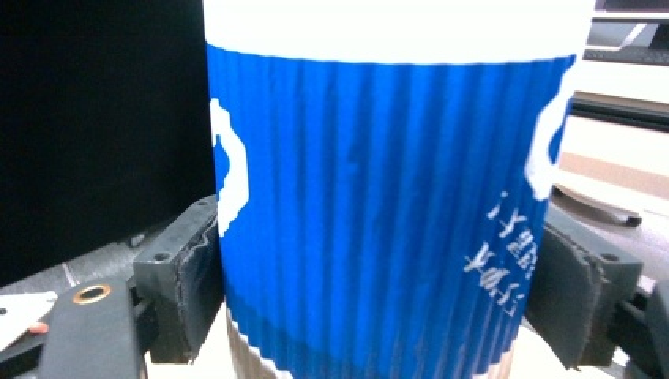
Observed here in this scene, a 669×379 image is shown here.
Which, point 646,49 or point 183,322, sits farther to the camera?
point 646,49

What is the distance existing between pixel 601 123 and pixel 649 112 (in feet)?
1.244

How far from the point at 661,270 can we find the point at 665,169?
51.4 centimetres

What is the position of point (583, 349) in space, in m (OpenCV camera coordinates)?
(0.049, 0.031, 0.066)

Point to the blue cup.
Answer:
(377,182)

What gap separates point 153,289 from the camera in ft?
0.204

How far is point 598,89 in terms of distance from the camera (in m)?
1.078

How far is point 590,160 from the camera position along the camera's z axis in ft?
3.968

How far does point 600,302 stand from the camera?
0.204 ft

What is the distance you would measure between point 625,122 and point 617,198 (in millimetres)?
479

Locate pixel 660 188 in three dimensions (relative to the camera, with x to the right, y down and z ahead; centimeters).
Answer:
(105.6, -0.2, 110.2)

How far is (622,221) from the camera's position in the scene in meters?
1.613

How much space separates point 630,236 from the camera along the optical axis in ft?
4.986

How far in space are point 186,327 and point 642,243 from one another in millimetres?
1976

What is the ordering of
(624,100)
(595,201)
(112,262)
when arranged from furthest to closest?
(595,201) → (112,262) → (624,100)

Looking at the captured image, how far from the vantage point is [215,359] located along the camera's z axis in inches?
15.34

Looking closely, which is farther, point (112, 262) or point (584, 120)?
point (112, 262)

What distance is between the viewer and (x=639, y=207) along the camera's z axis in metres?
1.153
